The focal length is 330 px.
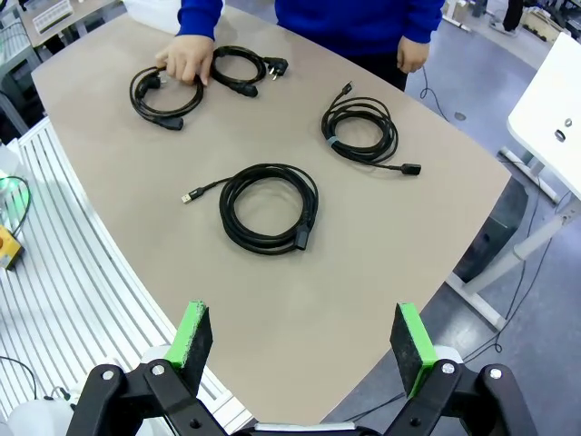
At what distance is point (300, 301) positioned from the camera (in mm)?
423

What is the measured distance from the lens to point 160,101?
607 mm

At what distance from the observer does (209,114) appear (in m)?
0.582

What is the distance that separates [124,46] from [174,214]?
1.980 feet

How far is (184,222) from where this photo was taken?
0.477 metres

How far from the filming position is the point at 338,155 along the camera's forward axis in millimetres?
533

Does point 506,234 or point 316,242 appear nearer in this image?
point 316,242

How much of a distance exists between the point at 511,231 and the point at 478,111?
48.88 inches

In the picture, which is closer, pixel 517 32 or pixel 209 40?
pixel 209 40

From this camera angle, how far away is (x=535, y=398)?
1.022 meters

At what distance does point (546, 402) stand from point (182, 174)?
65.62 inches

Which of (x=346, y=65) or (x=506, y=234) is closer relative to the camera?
(x=346, y=65)

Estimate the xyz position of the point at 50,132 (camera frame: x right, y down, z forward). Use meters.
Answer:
(-0.746, -0.286, 0.791)

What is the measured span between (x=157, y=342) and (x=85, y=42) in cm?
91.8

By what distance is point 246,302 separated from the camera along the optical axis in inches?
16.63

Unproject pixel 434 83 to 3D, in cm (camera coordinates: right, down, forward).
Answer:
(97.9, -97.8, 198.3)

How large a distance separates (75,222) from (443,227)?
0.752 metres

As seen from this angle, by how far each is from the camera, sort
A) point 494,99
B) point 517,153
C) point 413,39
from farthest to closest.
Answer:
point 494,99 → point 517,153 → point 413,39

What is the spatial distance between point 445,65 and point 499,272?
1.816m

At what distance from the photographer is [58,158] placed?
2.416ft

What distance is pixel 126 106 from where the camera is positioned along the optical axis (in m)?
0.607

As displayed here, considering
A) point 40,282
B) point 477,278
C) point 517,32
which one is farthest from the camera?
point 517,32

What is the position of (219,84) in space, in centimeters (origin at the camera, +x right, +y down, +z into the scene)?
(-15.1, -29.0, 62.6)
